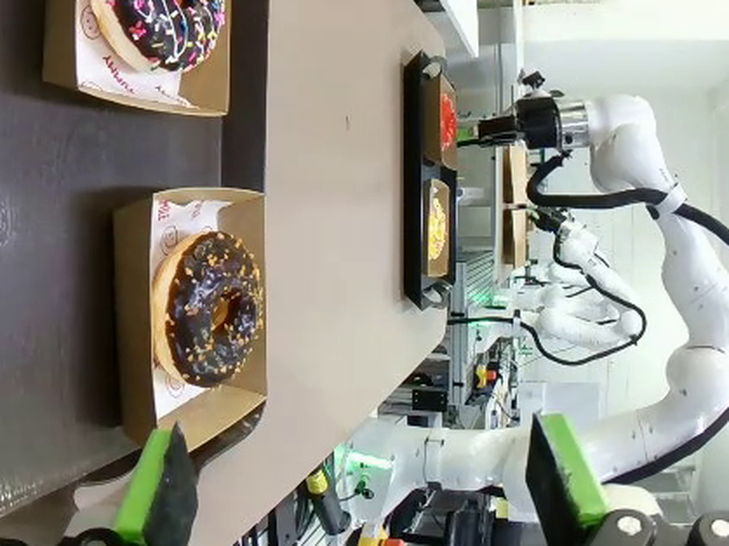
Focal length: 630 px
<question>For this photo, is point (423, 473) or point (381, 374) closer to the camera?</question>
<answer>point (381, 374)</answer>
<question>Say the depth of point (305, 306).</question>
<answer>about 57.6 cm</answer>
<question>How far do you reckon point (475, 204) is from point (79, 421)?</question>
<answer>about 272.9 cm</answer>
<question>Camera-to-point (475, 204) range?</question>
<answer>about 291.2 cm</answer>
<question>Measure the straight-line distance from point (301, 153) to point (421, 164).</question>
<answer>about 36.0 cm</answer>
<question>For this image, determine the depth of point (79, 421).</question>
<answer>about 29.6 cm</answer>
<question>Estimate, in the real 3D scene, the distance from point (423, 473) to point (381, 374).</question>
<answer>about 37.2 cm</answer>
